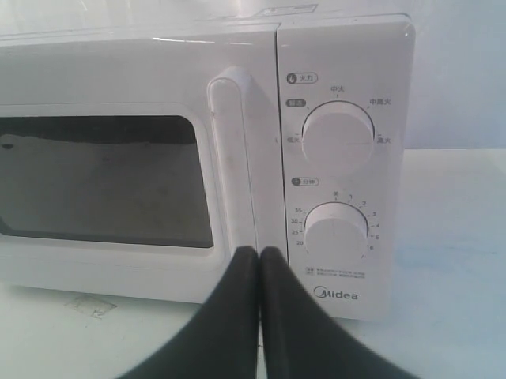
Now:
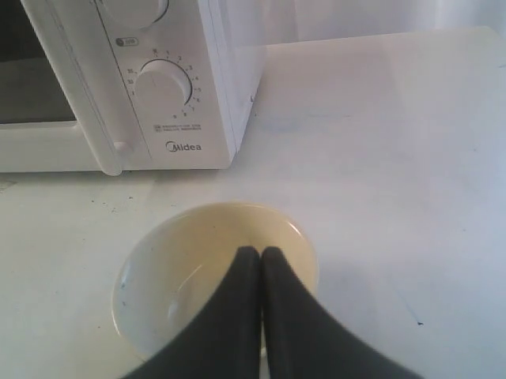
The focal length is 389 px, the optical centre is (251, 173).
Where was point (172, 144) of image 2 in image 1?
[323, 289]
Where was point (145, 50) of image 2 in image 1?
[324, 191]
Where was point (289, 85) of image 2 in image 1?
[406, 204]
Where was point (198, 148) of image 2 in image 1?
[354, 297]
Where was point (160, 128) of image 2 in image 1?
[313, 271]
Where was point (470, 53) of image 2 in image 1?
out of view
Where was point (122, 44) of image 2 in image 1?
[298, 183]
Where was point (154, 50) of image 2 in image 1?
[335, 193]
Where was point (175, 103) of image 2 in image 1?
[351, 252]
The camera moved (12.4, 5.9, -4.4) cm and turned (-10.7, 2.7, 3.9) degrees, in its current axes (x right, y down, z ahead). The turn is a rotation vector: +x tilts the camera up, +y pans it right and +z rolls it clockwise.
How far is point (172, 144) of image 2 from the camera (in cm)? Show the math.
Match in image 1: (323, 289)
Lens distortion: small
Without the rotation = (323, 289) rotated by (10.7, -2.7, -3.9) degrees = (307, 208)
Parallax in x = 307 - 172 = 135 px
Pixels from centre = 307 - 251 = 56 px
Depth = (focal length · move right - pixels from centre · move ahead) / parallax = (389 · 12.4 - 56 · (-4.4)) / 135 = (4823.6 - (-246.4)) / 135 = 5070 / 135 = 37.6 cm
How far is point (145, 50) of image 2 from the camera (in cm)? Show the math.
Match in image 1: (324, 191)
Lens distortion: small
Without the rotation = (324, 191) rotated by (10.7, -2.7, -3.9) degrees = (304, 114)
Parallax in x = 304 - 145 = 159 px
Pixels from centre = 304 - 251 = 53 px
Depth = (focal length · move right - pixels from centre · move ahead) / parallax = (389 · 12.4 - 53 · (-4.4)) / 159 = (4823.6 - (-233.2)) / 159 = 5056.8 / 159 = 31.8 cm
